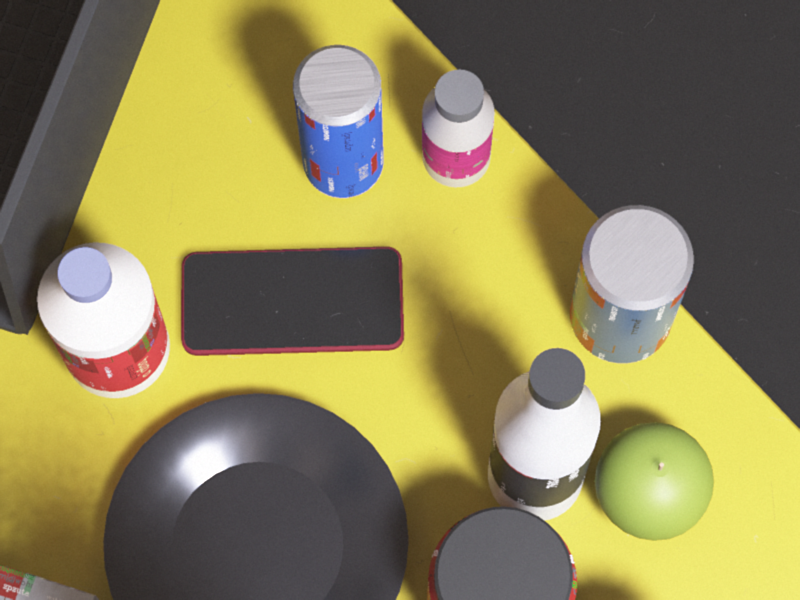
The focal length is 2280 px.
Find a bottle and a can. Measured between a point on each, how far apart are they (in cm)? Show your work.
Bottle: at (457, 129), depth ~ 141.3 cm
Can: at (339, 120), depth ~ 136.6 cm
Offset across the image ~ 7.2 cm
Depth offset = 141.3 - 136.6 = 4.7 cm
Straight-line distance = sqrt(offset across the image**2 + depth offset**2) = sqrt(7.2**2 + 4.7**2) = 8.6 cm
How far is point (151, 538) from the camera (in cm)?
141.5
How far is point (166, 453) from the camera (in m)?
1.426
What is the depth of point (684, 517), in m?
1.373
